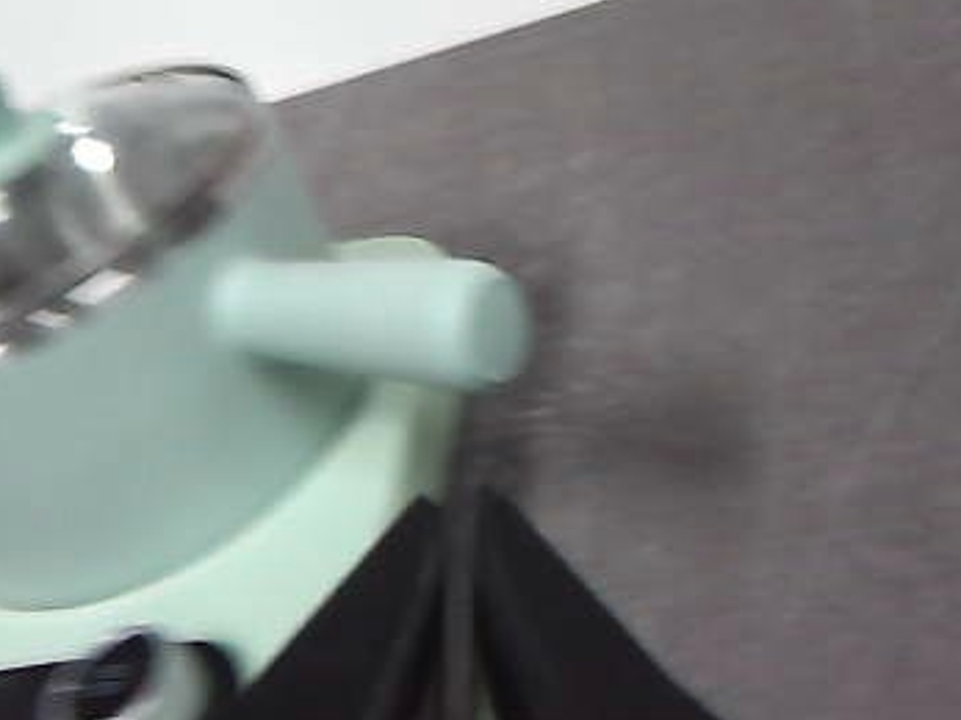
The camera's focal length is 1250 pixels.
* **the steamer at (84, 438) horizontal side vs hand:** left
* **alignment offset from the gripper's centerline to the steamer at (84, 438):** 9.5 centimeters to the left / 9.2 centimeters down
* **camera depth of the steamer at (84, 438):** 32.0 centimeters
